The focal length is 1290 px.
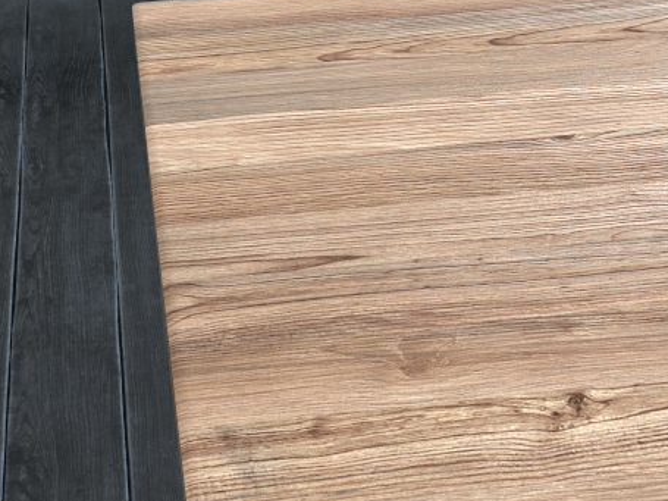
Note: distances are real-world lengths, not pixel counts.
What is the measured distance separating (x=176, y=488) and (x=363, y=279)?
870 mm

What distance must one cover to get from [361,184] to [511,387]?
0.89 ft

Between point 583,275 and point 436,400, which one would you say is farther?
point 583,275

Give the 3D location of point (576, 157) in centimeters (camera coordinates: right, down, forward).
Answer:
(22, -9, 120)

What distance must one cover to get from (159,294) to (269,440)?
50.4 inches

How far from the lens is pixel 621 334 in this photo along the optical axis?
1009 millimetres

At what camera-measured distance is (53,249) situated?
226cm

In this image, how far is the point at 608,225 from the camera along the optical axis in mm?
1120

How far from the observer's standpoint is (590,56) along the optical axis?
1351 millimetres

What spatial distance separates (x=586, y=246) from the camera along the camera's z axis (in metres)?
1.10

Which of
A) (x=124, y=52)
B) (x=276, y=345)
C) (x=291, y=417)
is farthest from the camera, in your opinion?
(x=124, y=52)

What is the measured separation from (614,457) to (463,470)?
0.10 meters

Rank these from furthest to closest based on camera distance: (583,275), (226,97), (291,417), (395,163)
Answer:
(226,97)
(395,163)
(583,275)
(291,417)

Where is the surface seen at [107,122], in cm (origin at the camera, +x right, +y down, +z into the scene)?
(-47, -26, 264)

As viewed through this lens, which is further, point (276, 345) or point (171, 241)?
point (171, 241)

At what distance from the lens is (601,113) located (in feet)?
4.14

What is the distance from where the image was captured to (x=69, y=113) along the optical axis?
8.60 ft

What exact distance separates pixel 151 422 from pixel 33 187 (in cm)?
67

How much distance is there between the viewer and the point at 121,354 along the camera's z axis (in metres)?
2.08

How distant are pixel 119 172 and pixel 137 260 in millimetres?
280

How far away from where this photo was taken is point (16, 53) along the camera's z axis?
9.28 feet

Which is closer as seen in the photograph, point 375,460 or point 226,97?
point 375,460

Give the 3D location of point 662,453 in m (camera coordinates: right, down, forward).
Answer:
(0.21, 0.13, 0.91)
